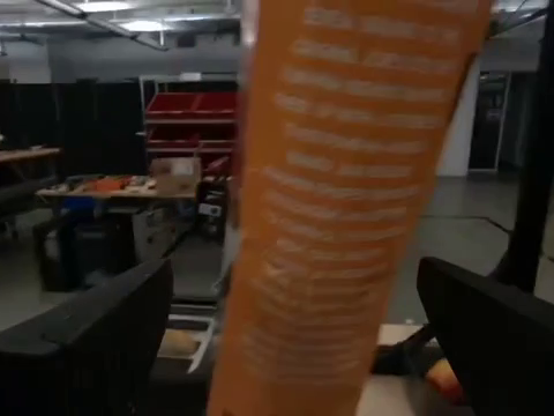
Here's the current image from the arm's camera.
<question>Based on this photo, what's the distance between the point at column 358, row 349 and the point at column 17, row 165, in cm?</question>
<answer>approx 439 centimetres</answer>
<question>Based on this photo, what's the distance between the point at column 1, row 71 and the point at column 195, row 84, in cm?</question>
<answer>approx 256 centimetres</answer>
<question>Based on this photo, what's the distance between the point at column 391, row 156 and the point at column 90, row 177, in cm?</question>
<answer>approx 353 centimetres</answer>
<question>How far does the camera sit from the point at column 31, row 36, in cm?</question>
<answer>The point at column 31, row 36 sits about 474 centimetres away.</answer>
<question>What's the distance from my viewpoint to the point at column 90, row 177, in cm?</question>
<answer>Roughly 321 centimetres.</answer>
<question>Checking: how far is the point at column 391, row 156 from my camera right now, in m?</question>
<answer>The camera is 0.10 metres from the point at column 391, row 156.</answer>
